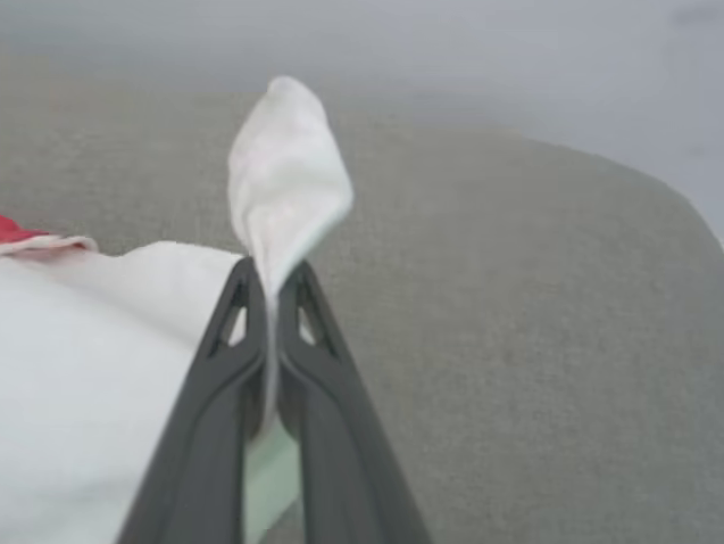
Q1. Depth of the spot at (612, 408) from the viewer?
A1. 0.314 meters.

Q2. Guess how far the spot at (537, 79) is from the lens.
A2. I'd say 0.548 meters.

Q3. How far back from the lens is the spot at (89, 139)?
A3. 0.297 meters.

Q4. What's the depth to the spot at (340, 246)?
A4. It's about 0.305 meters away.

Q5. Find the distance between the spot at (518, 1) and the camera.
A5. That's 0.474 meters.

